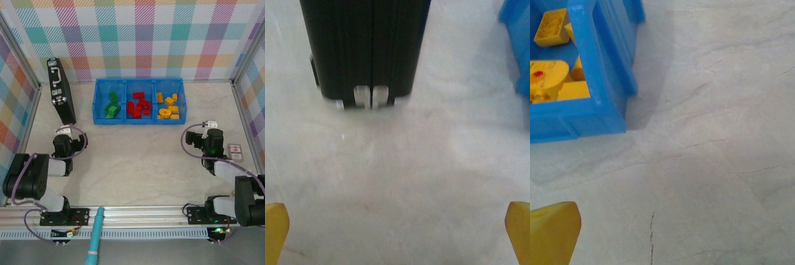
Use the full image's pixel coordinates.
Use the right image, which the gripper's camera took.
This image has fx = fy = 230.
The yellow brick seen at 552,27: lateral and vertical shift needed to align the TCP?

left: 17.7 cm, then up: 6.0 cm

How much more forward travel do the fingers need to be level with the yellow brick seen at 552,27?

24.8 cm

